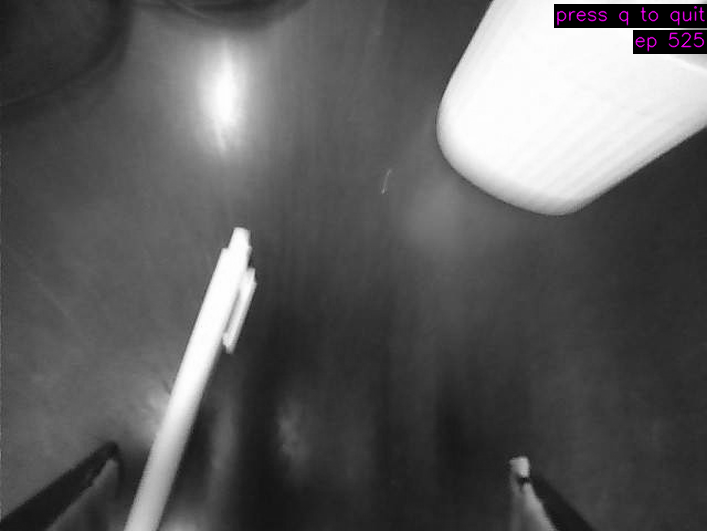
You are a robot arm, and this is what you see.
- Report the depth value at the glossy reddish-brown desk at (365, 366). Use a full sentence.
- Seen from the camera, the glossy reddish-brown desk at (365, 366) lies at a depth of 0.192 m.
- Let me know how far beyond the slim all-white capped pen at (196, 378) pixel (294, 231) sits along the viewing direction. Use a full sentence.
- Compared with the slim all-white capped pen at (196, 378), pixel (294, 231) is farther from the lens by 0.027 m.
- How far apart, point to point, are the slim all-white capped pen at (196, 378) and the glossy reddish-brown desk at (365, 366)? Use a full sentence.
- A straight line from the slim all-white capped pen at (196, 378) to the glossy reddish-brown desk at (365, 366) would be 0.061 m long.
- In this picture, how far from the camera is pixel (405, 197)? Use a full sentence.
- The camera's distance to pixel (405, 197) comes out to 0.214 m.
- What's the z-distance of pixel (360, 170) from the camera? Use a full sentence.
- The distance between the lens and pixel (360, 170) is 0.213 m.
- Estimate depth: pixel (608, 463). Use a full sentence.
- Pixel (608, 463) lies at roughly 0.201 m from the camera.
